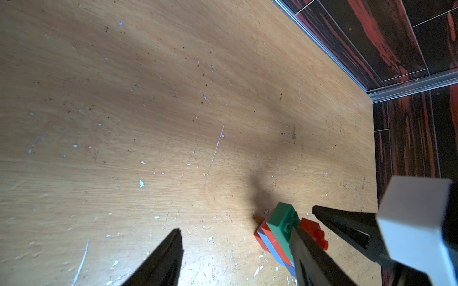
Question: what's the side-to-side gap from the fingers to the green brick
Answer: Right 5.8 cm.

